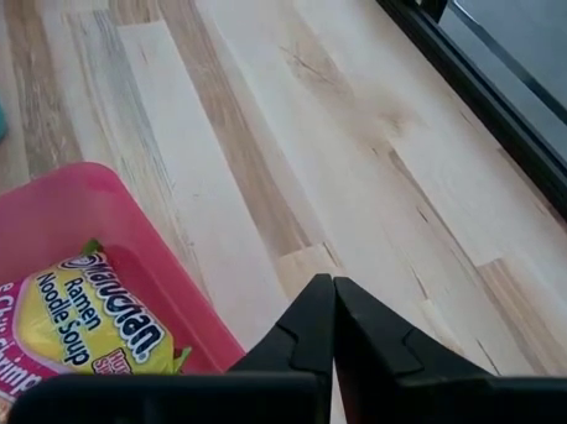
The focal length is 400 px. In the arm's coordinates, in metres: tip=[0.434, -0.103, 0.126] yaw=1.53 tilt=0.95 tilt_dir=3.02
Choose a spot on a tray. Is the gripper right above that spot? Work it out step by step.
Tray: at (86, 212)
Spot straight below the gripper: (289, 393)
Error right in the picture ≈ -0.120 m
Error up in the picture ≈ 0.086 m
Picture right, in the arm's axes = (cos(yaw), sin(yaw)) = (cos(1.53), sin(1.53)) = (0.041, 0.999)
Picture up, in the arm's axes = (-sin(yaw), cos(yaw)) = (-0.999, 0.041)
Move = error right × picture right + error up × picture up = -0.120 × (0.041, 0.999) + 0.086 × (-0.999, 0.041) = (-0.091, -0.116) m
New position = tip + move = (0.434, -0.103) + (-0.091, -0.116) = (0.343, -0.219) m
Length of the move = √((-0.091)² + (-0.116)²) = 0.147 m
Lined up (within 0.02 m)? 0.147 ≥ 0.02, so no
